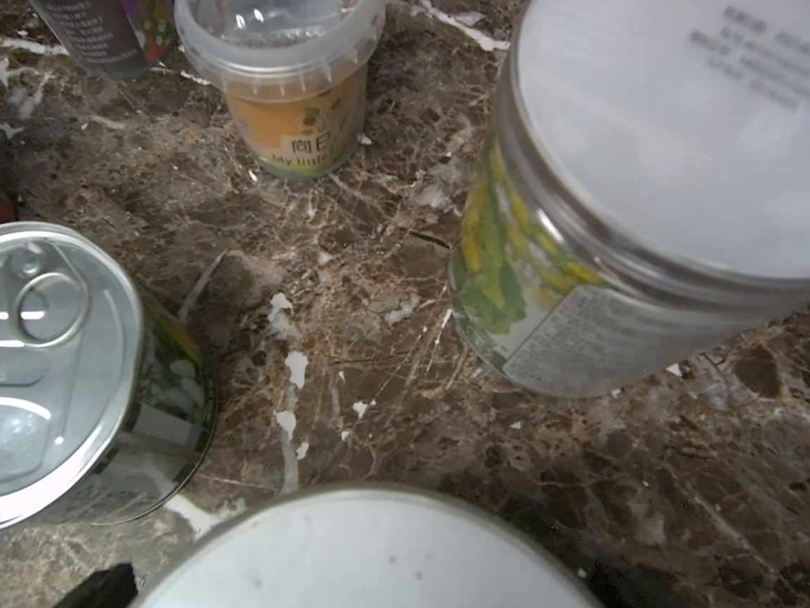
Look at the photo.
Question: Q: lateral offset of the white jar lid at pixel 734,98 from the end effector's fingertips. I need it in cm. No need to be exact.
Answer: Right: 7 centimetres.

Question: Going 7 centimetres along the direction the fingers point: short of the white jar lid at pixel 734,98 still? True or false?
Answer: False.

